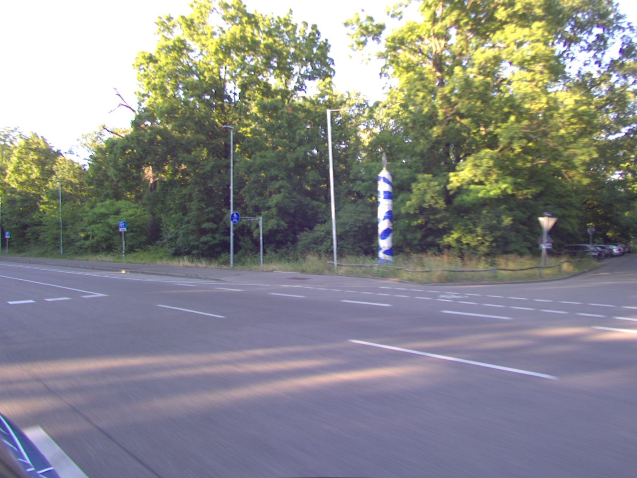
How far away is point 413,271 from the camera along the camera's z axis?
16.6 meters

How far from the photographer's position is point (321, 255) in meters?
22.9

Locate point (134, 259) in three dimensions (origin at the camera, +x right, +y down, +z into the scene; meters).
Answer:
(-15.21, 1.68, 33.33)

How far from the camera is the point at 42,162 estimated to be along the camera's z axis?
186 feet

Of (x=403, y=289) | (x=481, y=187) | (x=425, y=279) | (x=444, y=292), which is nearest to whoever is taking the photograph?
(x=444, y=292)

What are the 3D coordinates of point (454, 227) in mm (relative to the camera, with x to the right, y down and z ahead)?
(7167, -595, 20662)

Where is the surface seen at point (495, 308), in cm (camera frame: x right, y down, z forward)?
(433, 164, 959)

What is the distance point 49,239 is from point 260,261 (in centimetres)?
3633

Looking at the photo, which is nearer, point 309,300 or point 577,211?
point 309,300

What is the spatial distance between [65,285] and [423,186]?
642 inches

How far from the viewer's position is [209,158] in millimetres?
32528

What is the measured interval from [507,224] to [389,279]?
24.9ft

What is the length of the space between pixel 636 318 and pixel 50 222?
51905 mm

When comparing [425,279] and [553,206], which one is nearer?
[425,279]

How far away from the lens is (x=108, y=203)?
44304 millimetres

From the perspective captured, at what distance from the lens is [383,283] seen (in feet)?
53.4

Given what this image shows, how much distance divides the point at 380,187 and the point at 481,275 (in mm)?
6363

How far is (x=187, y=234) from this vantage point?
2846 centimetres

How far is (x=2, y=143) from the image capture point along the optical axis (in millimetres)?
62351

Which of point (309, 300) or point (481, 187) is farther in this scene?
point (481, 187)

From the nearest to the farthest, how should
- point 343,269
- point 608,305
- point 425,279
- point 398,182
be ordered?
point 608,305, point 425,279, point 343,269, point 398,182

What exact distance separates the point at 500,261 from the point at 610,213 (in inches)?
1726

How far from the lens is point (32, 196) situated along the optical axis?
55345 millimetres
